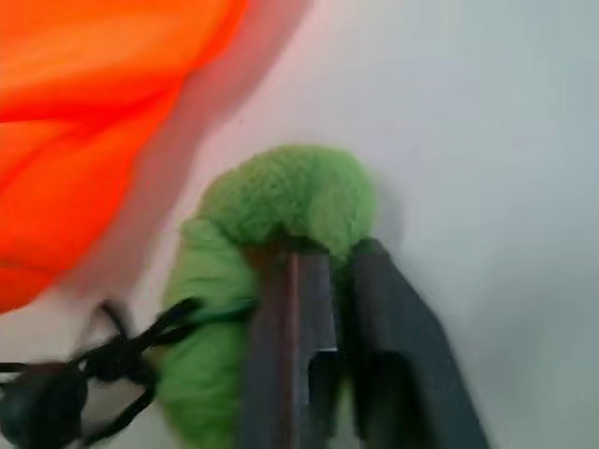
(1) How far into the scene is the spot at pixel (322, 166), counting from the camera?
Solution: The distance between the lens and the spot at pixel (322, 166) is 0.091 m.
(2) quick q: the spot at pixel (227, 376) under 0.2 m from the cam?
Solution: yes
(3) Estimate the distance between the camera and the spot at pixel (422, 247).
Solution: The distance between the lens and the spot at pixel (422, 247) is 0.100 m.
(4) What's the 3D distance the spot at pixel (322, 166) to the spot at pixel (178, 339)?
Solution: Between the spot at pixel (322, 166) and the spot at pixel (178, 339), the distance is 0.052 m.
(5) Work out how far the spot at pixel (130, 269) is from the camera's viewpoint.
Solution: The photo places the spot at pixel (130, 269) at a depth of 0.119 m.
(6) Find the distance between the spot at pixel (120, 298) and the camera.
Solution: The distance between the lens and the spot at pixel (120, 298) is 0.116 m.
